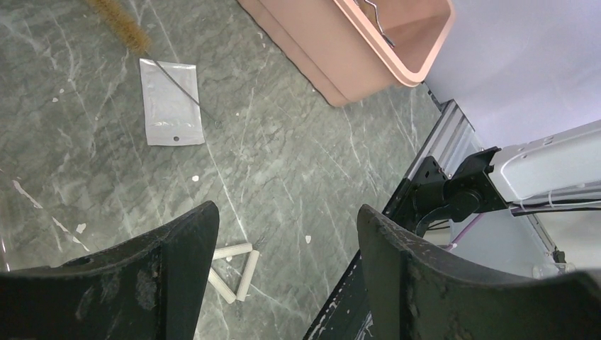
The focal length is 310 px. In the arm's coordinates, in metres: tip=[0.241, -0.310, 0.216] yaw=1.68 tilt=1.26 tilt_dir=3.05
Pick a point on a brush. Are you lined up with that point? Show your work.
Brush: at (130, 33)
Where the gripper would land if lowered straight down: (187, 239)
Offset right in the picture ≈ -0.088 m
Offset up in the picture ≈ 0.213 m
Picture right, in the arm's axes = (cos(yaw), sin(yaw)) = (cos(1.68), sin(1.68)) = (-0.109, 0.994)
Picture up, in the arm's axes = (-sin(yaw), cos(yaw)) = (-0.994, -0.109)
Move = offset right × picture right + offset up × picture up = -0.088 × (-0.109, 0.994) + 0.213 × (-0.994, -0.109) = (-0.202, -0.111) m
Goal = tip + move = (0.241, -0.310) + (-0.202, -0.111) = (0.039, -0.421) m
Distance to move = √((-0.202)² + (-0.111)²) = 0.230 m
Lined up (within 0.02 m)? 0.230 ≥ 0.02, so no
